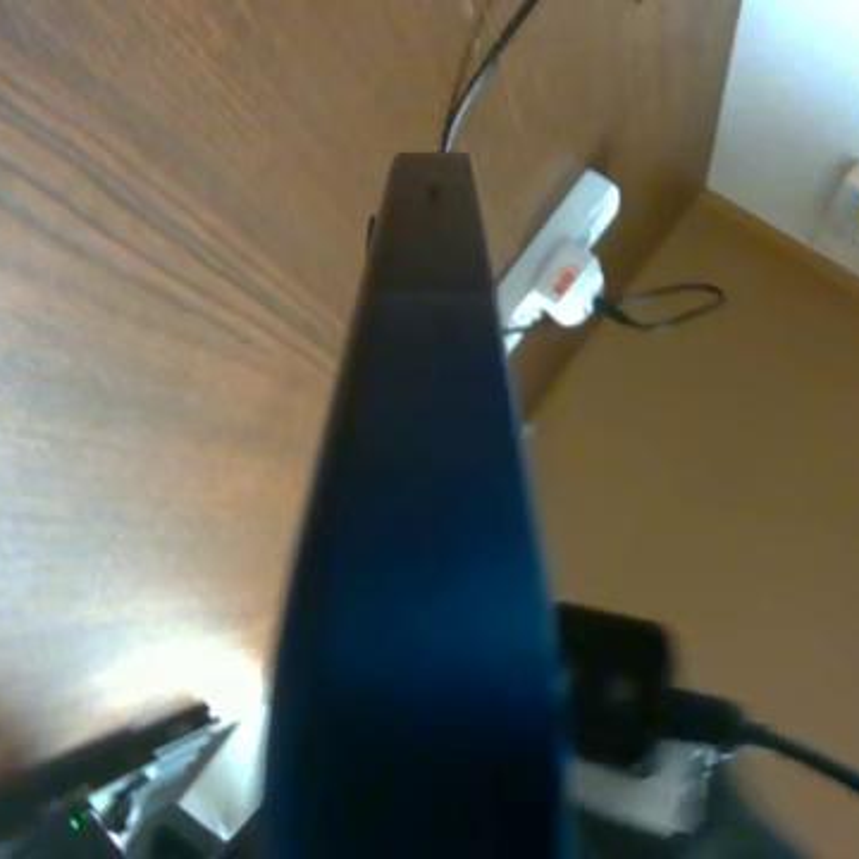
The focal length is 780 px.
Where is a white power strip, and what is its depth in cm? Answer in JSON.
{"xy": [552, 287], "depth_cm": 56.3}
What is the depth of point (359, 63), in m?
0.301
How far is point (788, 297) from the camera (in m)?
0.929
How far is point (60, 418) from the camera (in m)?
0.292
